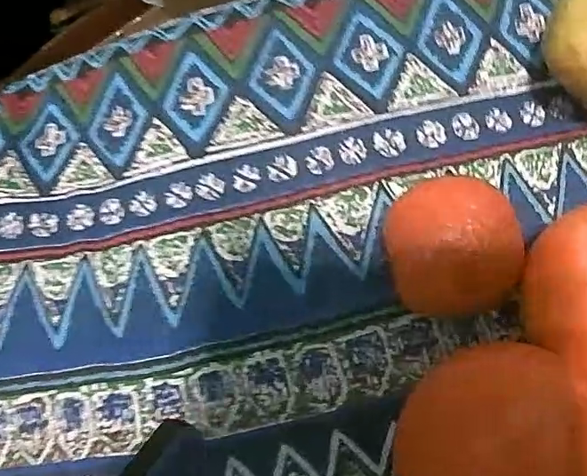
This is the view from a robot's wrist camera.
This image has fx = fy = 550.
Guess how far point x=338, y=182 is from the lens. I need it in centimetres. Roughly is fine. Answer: roughly 20 centimetres
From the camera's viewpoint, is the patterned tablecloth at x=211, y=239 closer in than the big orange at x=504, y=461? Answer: no
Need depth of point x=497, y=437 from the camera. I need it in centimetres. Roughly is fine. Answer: roughly 11 centimetres
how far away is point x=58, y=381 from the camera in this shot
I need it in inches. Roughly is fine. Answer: roughly 7 inches
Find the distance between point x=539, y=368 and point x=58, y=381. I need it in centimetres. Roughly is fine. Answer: roughly 16 centimetres
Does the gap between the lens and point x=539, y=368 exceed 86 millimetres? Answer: yes
